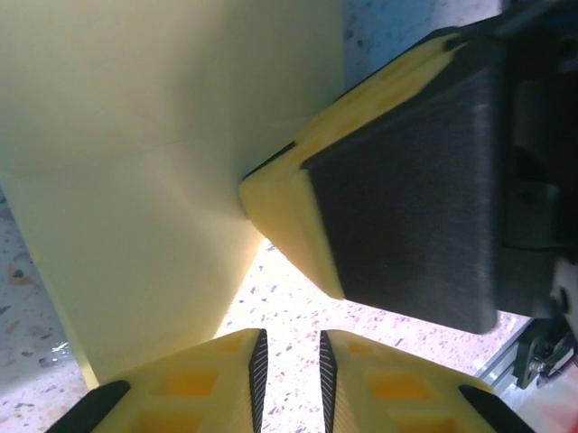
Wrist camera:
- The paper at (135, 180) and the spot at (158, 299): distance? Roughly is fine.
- 4 cm
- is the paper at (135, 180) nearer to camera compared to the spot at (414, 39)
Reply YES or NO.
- YES
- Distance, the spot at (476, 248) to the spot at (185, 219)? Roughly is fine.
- 7 cm
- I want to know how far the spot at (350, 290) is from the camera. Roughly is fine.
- 8 cm
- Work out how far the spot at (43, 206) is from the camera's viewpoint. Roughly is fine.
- 8 cm
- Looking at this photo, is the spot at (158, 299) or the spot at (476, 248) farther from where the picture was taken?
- the spot at (158, 299)
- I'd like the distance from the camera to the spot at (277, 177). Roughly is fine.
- 8 cm
